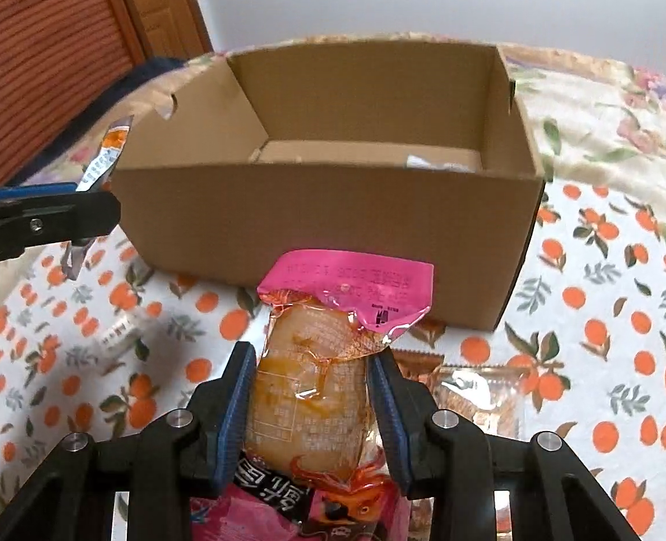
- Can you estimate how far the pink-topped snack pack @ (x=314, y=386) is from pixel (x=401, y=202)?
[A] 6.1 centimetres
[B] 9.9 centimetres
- [B]
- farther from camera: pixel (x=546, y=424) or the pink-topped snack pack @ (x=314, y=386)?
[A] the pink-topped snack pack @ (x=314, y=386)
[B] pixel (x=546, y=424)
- [B]
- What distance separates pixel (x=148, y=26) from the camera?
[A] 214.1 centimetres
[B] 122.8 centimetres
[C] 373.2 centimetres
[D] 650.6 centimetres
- [B]
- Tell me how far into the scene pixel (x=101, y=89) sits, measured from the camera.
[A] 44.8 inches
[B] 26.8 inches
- [B]
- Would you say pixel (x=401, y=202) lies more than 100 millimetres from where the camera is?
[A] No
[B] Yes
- [B]
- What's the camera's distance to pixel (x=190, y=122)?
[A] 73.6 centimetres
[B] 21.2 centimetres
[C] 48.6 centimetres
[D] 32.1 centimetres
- [D]
